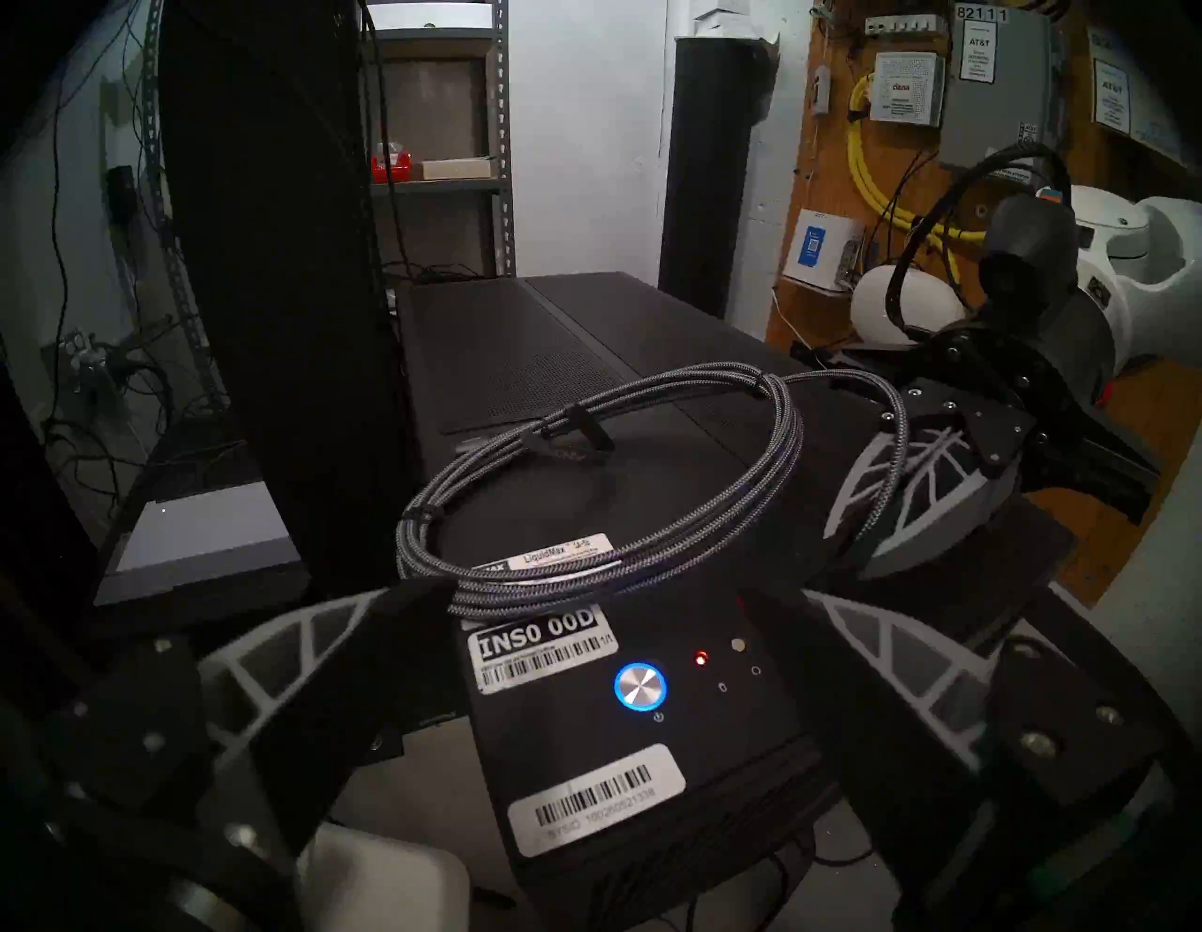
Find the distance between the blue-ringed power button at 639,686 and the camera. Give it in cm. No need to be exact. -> About 15 cm.
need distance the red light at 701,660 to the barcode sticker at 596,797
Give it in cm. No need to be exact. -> About 6 cm.
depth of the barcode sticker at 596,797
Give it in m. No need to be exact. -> About 0.12 m.
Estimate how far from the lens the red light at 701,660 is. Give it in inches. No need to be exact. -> About 6 in.
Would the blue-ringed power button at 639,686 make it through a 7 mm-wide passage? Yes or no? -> No.
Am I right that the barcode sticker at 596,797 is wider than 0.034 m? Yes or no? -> No.
